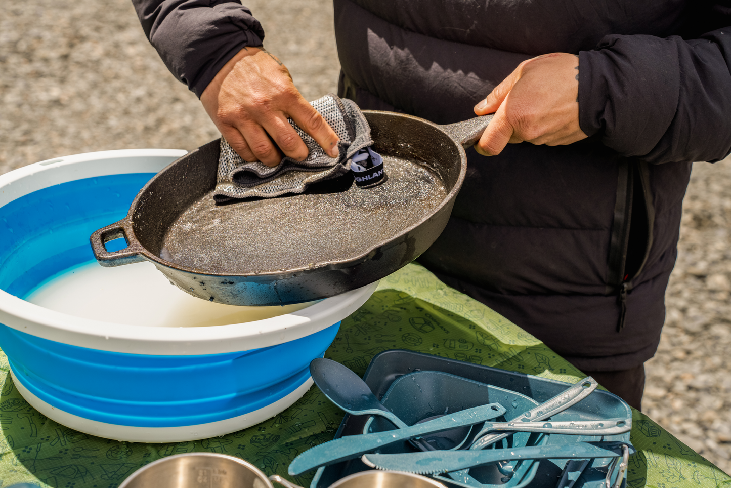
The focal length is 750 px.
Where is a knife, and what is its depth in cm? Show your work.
Location: (491, 456)
Edges: (371, 463), (634, 448)
Span in pixels = √((634 − 371)² + (463 − 448)²) = 263 px
Real span ≈ 18.9 cm
Distance from the camera = focal length × real span / span in pixels = 750 × 18.9 / 263 = 53.9 cm
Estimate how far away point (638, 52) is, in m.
0.685
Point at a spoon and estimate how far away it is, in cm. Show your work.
Location: (359, 397)
Edges: (310, 366), (461, 444)
Span in pixels = √((461 − 310)² + (444 − 366)²) = 170 px
Real span ≈ 14.0 cm
Distance from the camera = focal length × real span / span in pixels = 750 × 14.0 / 170 = 61.8 cm
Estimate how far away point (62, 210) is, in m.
0.801
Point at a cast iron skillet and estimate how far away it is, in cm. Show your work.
Location: (297, 221)
Edges: (101, 262), (461, 184)
Span in pixels = √((461 − 101)² + (262 − 184)²) = 368 px
Real span ≈ 35.2 cm
Distance from the camera = focal length × real span / span in pixels = 750 × 35.2 / 368 = 71.7 cm
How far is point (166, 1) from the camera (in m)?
0.789
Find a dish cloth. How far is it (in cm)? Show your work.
Location: (307, 168)
Edges: (215, 190), (370, 137)
Span in pixels = √((370 − 215)² + (190 − 137)²) = 164 px
Real span ≈ 17.2 cm
Distance from the camera = focal length × real span / span in pixels = 750 × 17.2 / 164 = 78.7 cm
